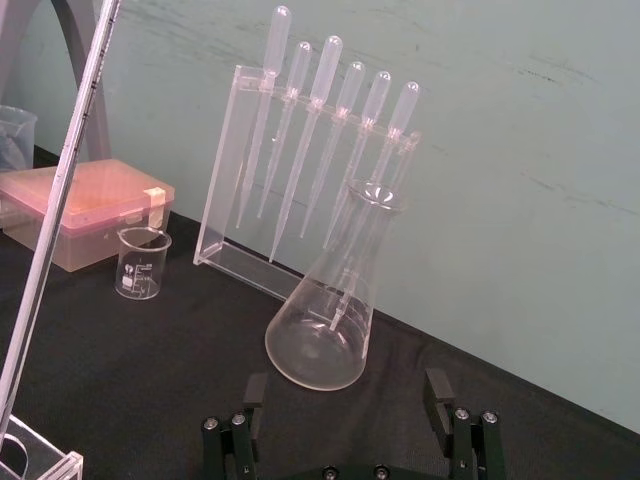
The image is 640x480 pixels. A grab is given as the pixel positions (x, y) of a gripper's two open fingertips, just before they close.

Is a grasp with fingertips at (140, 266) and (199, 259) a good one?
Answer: No

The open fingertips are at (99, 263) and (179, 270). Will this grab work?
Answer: Yes

